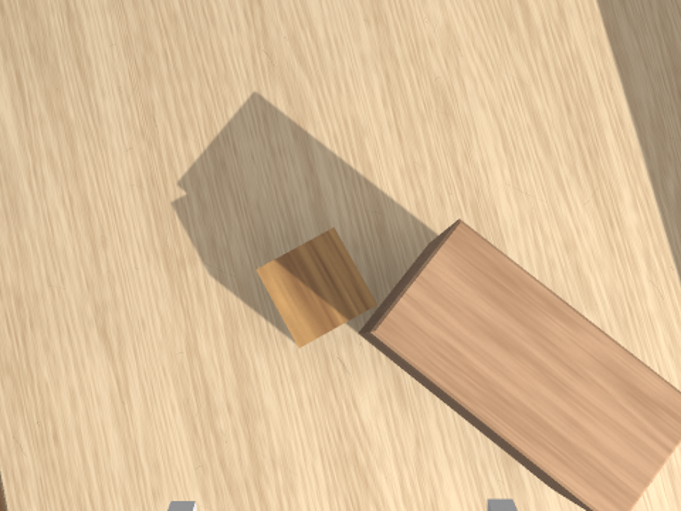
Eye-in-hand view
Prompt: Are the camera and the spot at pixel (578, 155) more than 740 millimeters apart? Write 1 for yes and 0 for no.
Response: 0

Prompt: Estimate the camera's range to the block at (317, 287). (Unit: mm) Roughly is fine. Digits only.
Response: 339

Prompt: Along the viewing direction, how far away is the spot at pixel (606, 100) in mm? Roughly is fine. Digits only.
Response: 397

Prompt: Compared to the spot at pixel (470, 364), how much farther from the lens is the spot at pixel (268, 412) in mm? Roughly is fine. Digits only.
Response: 75

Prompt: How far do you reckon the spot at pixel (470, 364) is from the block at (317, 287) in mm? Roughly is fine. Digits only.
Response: 81

